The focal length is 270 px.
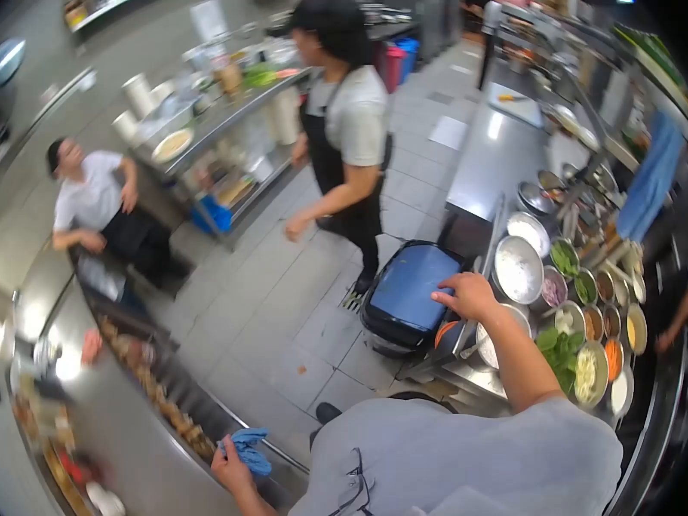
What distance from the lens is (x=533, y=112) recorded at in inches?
48.44

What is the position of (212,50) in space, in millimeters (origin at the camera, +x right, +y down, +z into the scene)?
(-961, -1603, 1372)

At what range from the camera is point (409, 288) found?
0.932 m

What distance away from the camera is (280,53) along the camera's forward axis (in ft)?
4.974

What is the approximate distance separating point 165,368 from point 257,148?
65.14 inches

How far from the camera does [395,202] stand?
1970 millimetres

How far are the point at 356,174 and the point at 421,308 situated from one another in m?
0.486

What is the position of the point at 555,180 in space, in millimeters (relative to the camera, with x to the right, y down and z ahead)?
(939, -336, 849)

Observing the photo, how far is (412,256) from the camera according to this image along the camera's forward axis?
1.038 m

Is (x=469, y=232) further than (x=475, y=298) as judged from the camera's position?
Yes

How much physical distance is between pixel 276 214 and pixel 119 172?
117.3 centimetres

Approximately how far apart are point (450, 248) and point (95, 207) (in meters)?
1.812

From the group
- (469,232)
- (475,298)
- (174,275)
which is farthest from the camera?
(174,275)

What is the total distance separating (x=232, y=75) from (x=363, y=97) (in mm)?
1490

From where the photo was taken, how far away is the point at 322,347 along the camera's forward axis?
148.5 centimetres

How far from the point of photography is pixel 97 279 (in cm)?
95.3

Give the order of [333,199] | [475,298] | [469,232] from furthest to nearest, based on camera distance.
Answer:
[469,232] > [333,199] > [475,298]

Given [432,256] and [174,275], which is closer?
[432,256]

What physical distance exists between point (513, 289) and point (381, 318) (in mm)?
480

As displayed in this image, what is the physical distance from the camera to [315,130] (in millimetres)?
771

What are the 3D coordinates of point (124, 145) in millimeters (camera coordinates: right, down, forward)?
(-1376, -730, 1135)

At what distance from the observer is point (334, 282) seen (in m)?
1.672

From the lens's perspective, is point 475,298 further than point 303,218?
No
